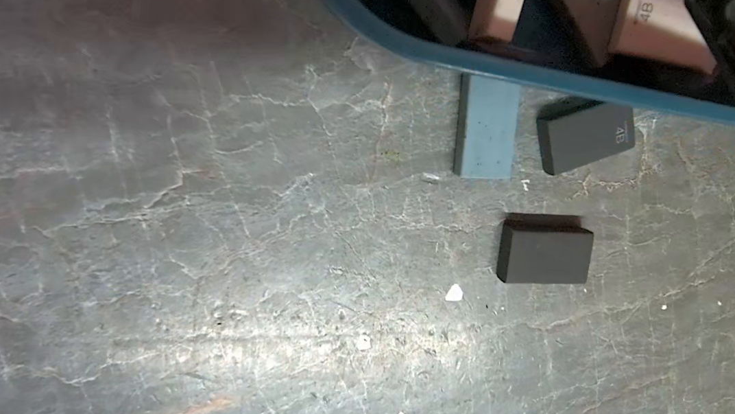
how far the black eraser at column 544, row 248 from the blue eraser at column 486, row 134
Report lengths in cm. 6 centimeters
Tell me if the black eraser at column 544, row 248 is wider than 1.3 centimeters. (Y/N) Y
